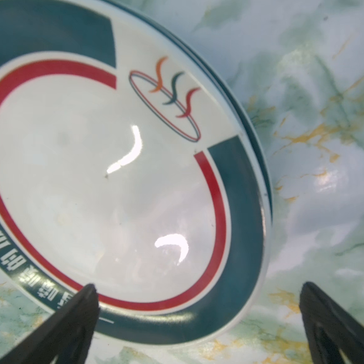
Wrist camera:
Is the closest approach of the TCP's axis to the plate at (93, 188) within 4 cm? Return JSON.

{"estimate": false}

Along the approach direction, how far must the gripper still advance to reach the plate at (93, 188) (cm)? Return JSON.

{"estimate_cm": 3.6}

